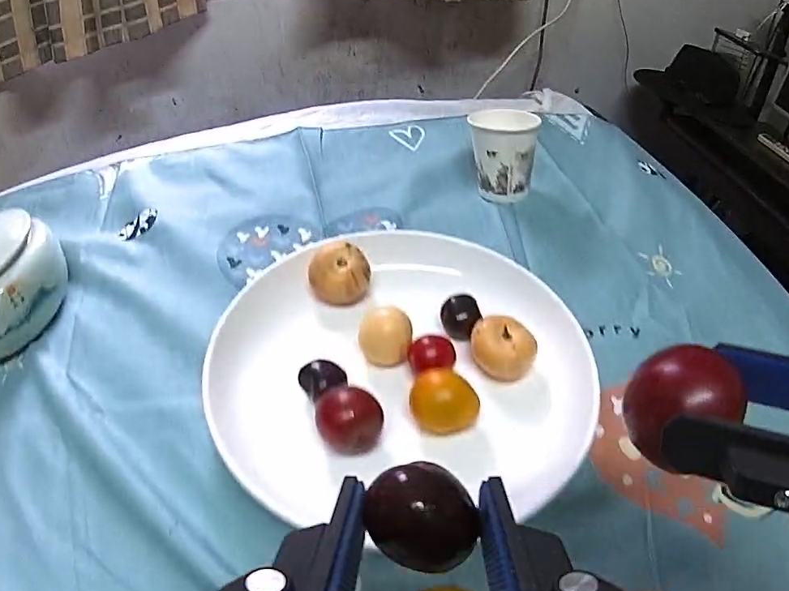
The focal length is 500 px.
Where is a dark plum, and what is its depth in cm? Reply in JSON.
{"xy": [420, 516], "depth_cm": 10.7}
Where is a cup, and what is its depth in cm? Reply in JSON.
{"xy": [504, 156], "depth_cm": 43.6}
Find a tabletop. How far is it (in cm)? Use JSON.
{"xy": [113, 496], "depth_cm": 26.1}
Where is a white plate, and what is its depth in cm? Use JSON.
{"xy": [259, 417], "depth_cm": 29.9}
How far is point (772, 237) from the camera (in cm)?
86.3
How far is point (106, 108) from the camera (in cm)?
79.0
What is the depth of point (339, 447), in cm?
27.9
